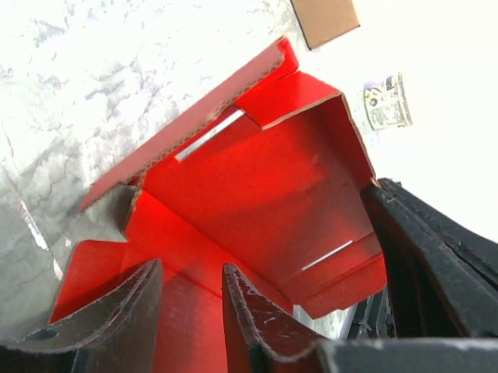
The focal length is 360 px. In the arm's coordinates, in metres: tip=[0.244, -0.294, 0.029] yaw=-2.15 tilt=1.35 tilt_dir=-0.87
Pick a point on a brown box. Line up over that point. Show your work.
Brown box: pixel (323, 18)
Spot straight below the gripper: (161, 271)
Gap right in the picture: about 0.166 m
Gap up in the picture: about 0.270 m
Picture right, in the arm's axes = (cos(yaw), sin(yaw)) = (cos(-2.15), sin(-2.15)) = (-0.547, -0.837)
Picture up, in the arm's axes = (-sin(yaw), cos(yaw)) = (0.837, -0.547)
Move = gap right * picture right + gap up * picture up = 0.166 * (-0.547, -0.837) + 0.270 * (0.837, -0.547) = (0.135, -0.287) m
Target = tip + move = (0.244, -0.294) + (0.135, -0.287) = (0.379, -0.581) m
Length of the move = sqrt(0.135^2 + (-0.287)^2) = 0.317 m
Lined up before moving (within 0.02 m)? 0.317 >= 0.02, so no
